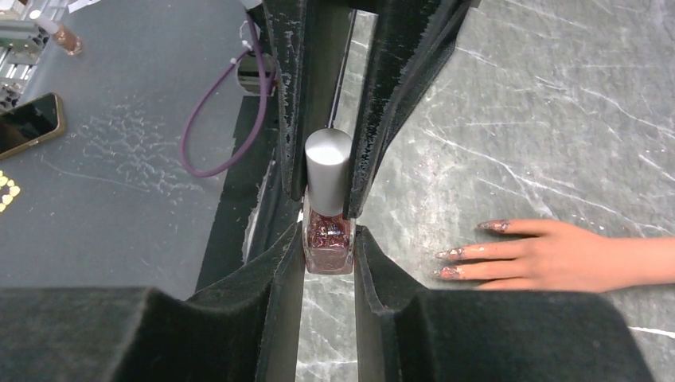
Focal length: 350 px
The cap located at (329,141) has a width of 0.012 m.
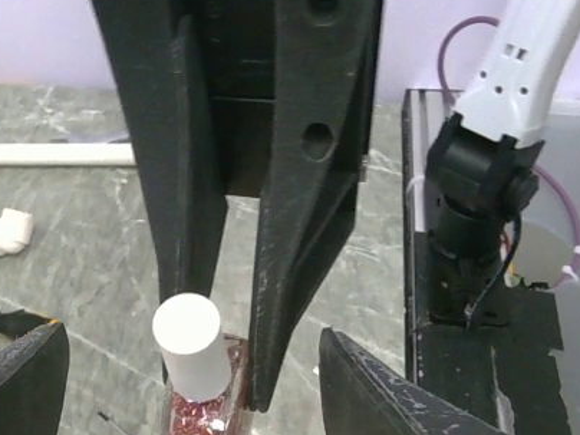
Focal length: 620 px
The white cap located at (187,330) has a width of 0.015 m.
